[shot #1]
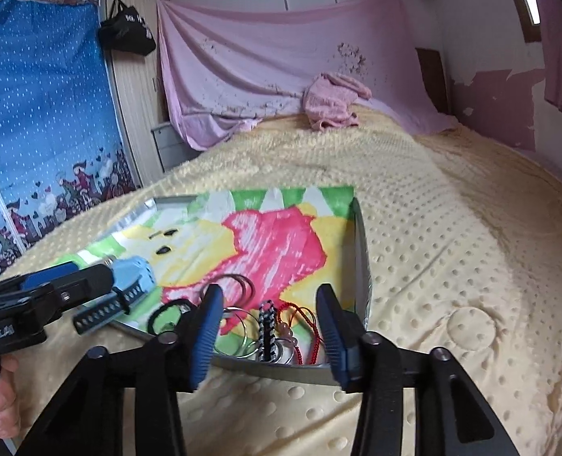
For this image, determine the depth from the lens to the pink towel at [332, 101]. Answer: Somewhere near 40.2 inches.
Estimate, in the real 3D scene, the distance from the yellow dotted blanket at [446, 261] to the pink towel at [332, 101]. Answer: 39.5 inches or so.
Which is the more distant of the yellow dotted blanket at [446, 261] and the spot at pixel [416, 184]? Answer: The spot at pixel [416, 184] is the farther one.
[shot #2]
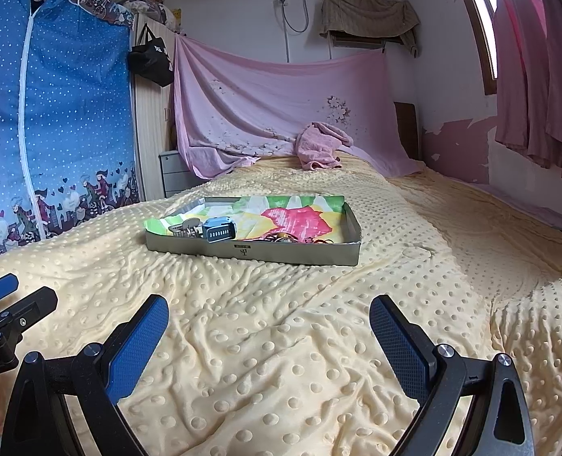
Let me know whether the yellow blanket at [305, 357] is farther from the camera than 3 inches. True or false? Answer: true
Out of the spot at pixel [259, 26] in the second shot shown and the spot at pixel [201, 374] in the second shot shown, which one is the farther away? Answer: The spot at pixel [259, 26] in the second shot shown is deeper.
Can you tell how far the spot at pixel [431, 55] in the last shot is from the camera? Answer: Roughly 46.4 inches.
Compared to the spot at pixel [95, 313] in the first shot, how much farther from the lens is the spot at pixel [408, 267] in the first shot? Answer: My estimate is 3.3 inches.
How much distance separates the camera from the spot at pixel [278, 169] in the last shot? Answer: The camera is 52.1 inches from the spot at pixel [278, 169] in the last shot.
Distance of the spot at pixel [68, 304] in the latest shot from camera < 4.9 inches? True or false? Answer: false
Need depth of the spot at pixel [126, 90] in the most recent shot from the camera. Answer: 41.2 inches from the camera.
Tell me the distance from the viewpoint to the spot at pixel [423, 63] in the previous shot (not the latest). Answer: 44.9 inches from the camera.
